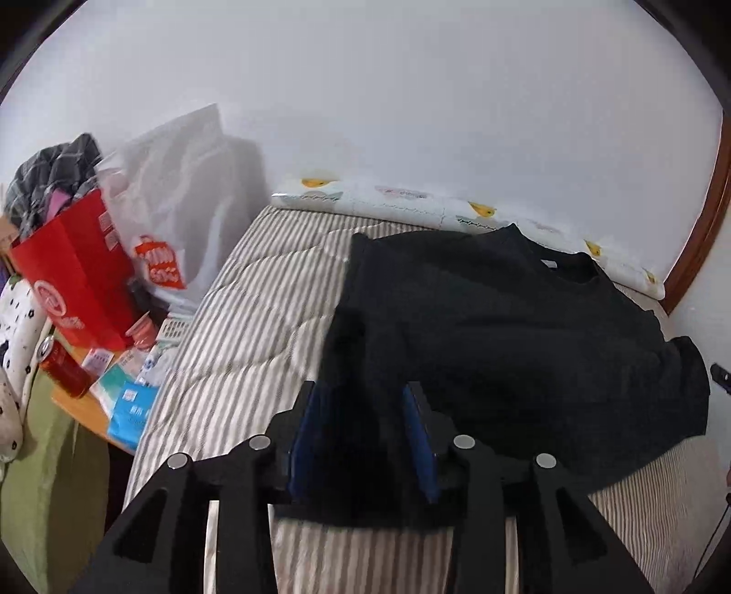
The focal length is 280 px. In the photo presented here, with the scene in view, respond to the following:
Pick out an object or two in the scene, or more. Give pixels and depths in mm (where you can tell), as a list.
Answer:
- red can (63, 370)
- striped bed cover (256, 329): 236 mm
- white plastic bag (182, 192): 291 mm
- black T-shirt (502, 329): 229 mm
- red bag (77, 273)

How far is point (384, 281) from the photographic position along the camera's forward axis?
26.3 centimetres

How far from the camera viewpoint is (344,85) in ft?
0.945

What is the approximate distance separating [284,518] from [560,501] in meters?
0.156

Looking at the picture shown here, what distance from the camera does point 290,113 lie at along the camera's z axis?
1.049 feet

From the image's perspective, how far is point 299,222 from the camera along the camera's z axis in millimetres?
358

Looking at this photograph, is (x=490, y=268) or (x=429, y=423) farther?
(x=490, y=268)

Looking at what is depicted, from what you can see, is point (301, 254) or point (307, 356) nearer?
point (307, 356)

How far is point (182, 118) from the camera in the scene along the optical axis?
0.237m

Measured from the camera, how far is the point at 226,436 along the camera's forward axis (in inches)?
6.69

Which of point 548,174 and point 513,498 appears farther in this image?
point 548,174

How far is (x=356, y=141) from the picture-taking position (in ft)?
1.143

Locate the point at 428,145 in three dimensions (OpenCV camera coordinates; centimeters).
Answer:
(10.0, -24.4, 34.3)

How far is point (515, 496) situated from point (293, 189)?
406mm

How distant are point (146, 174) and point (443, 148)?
16.07 inches

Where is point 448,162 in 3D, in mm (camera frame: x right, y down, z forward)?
(132, -225, 357)

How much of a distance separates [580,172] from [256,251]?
0.521 metres

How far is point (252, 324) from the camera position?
24.0cm
